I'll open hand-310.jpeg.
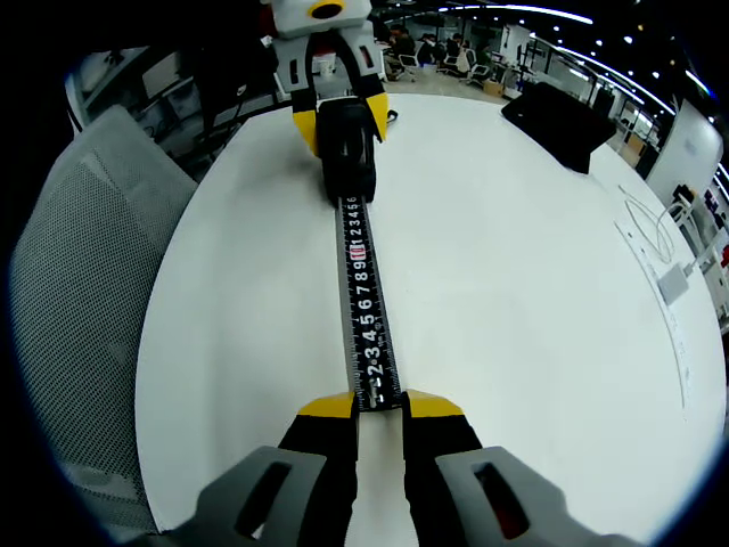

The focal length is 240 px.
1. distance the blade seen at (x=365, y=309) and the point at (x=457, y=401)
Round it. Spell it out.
eight centimetres
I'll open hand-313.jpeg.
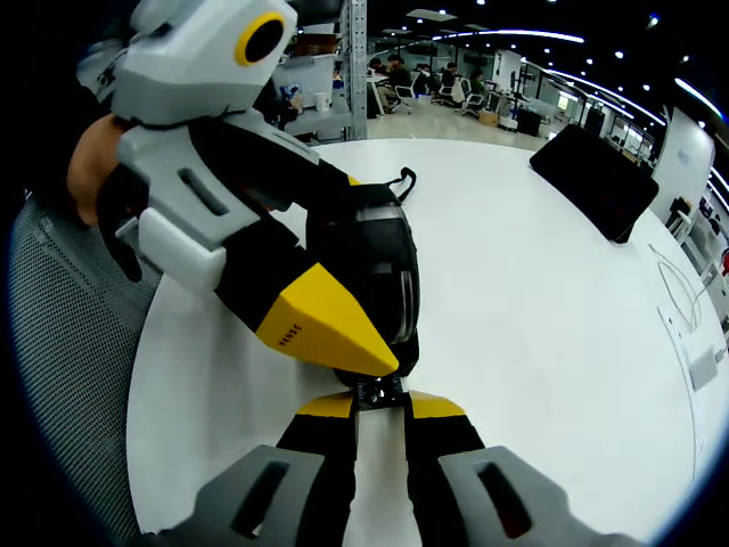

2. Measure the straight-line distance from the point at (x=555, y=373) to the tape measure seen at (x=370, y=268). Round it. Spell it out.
fifteen centimetres
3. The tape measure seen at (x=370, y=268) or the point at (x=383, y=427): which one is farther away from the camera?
the point at (x=383, y=427)
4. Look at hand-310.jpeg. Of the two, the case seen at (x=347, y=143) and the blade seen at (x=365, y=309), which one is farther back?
the case
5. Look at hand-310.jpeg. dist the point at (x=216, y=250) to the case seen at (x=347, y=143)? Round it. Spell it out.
fifteen centimetres
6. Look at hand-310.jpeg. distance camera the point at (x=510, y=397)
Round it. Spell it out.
twelve centimetres
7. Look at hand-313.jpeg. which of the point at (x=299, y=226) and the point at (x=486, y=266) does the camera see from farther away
the point at (x=299, y=226)
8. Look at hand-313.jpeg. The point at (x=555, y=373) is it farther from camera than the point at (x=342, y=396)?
yep
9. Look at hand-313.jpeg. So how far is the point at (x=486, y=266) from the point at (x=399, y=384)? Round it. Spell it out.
thirteen centimetres
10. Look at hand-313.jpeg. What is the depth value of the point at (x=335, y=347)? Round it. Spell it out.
eight centimetres
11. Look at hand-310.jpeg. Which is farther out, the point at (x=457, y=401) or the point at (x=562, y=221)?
the point at (x=562, y=221)
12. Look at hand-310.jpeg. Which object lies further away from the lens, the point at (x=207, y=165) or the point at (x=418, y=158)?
the point at (x=207, y=165)
